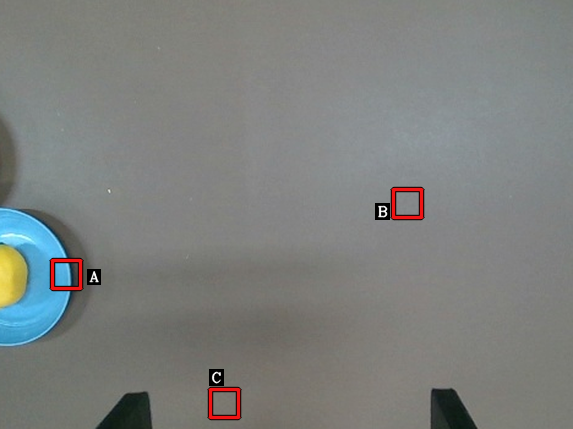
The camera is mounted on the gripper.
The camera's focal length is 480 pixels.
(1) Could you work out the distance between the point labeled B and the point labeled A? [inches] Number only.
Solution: 19.5
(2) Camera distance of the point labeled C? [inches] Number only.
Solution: 27.5
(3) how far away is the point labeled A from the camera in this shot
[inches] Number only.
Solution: 27.6
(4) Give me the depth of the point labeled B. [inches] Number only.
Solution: 25.4
